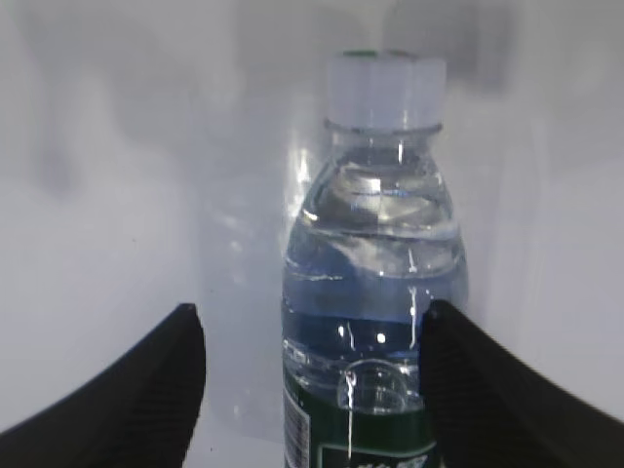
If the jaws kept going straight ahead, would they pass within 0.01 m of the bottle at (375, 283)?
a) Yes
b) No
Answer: b
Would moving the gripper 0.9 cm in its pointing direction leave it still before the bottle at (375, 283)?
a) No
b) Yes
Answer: b
